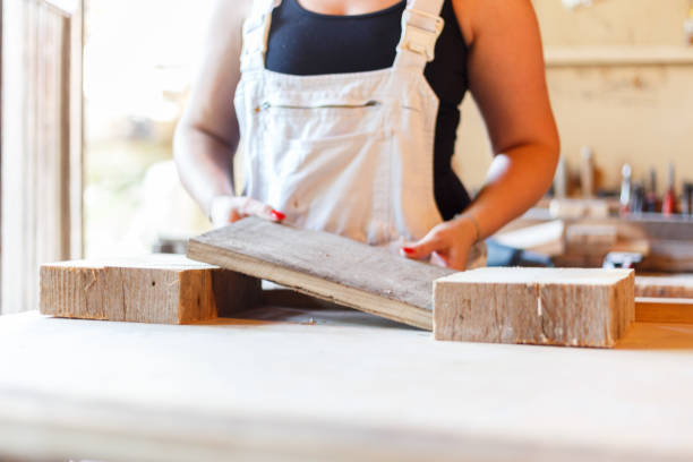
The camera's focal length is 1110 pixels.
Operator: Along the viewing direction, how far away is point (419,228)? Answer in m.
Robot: It's roughly 1.576 meters from the lens.
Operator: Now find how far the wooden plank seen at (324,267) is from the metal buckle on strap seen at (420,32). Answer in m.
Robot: It comes to 0.448 meters.
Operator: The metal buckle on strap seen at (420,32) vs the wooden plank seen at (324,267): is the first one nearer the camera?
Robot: No
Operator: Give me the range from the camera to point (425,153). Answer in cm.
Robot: Maybe 158.3 centimeters.
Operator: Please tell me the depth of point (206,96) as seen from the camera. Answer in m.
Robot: The depth is 1.697 meters.
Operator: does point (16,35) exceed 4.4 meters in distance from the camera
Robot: No
